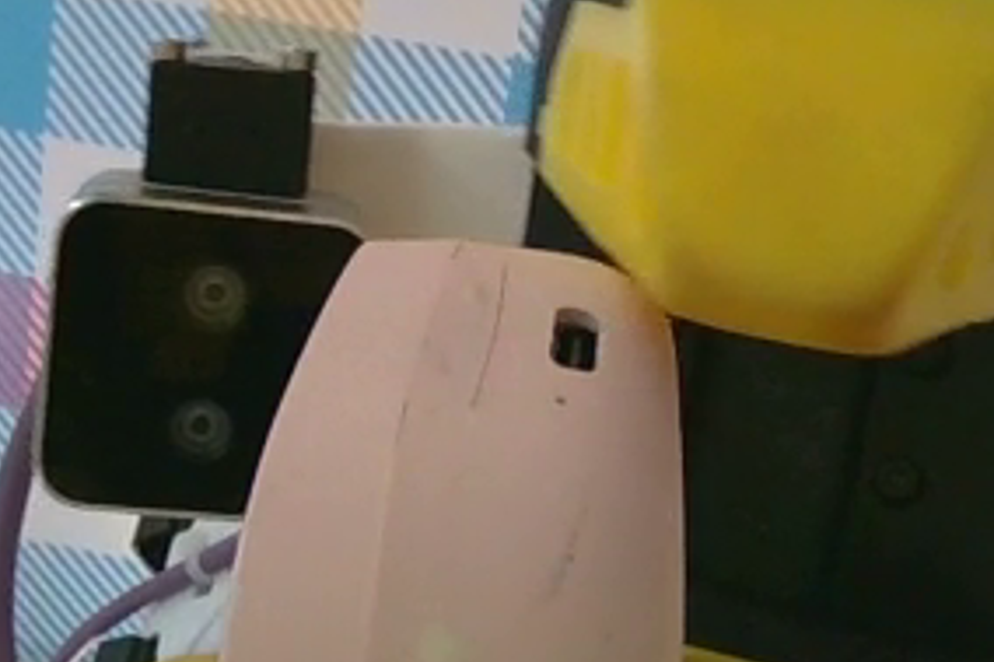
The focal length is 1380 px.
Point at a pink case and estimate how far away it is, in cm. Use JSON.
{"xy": [453, 649], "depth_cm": 7.6}
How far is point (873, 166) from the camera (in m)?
0.09
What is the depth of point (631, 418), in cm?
8.6
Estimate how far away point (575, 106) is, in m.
0.13
